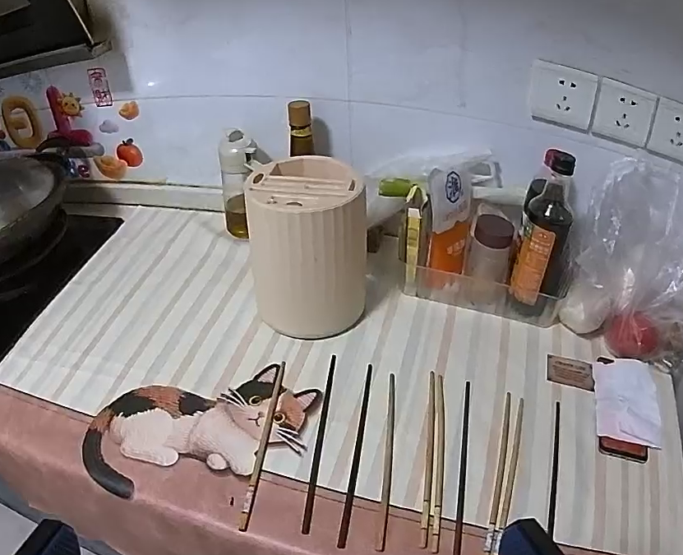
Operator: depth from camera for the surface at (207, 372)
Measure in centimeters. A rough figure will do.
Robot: Its depth is about 64cm.
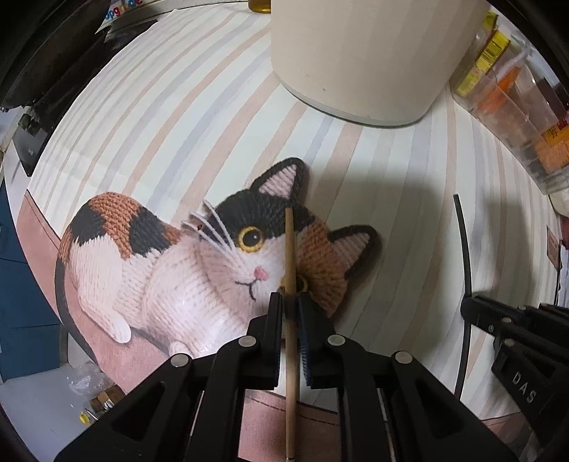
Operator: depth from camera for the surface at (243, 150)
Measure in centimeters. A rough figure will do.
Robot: Its depth is about 15cm.
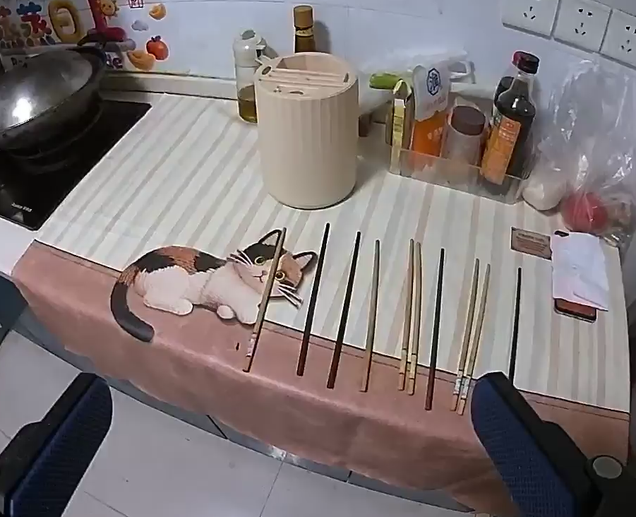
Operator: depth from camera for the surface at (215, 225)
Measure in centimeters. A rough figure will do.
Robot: Its depth is about 67cm.
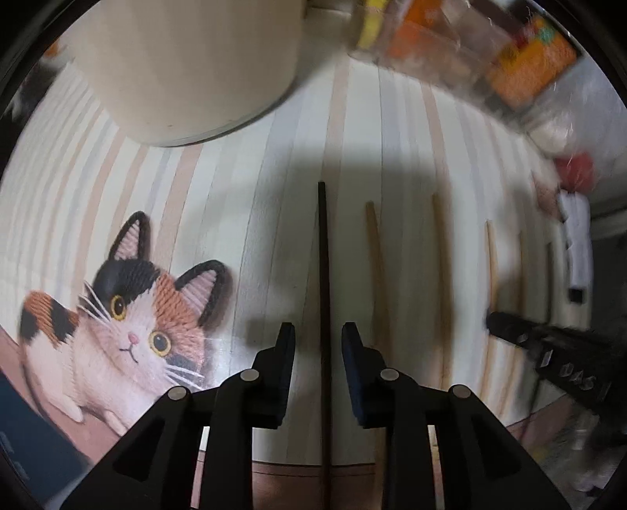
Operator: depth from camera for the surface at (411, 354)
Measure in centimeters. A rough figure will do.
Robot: Its depth is about 14cm.
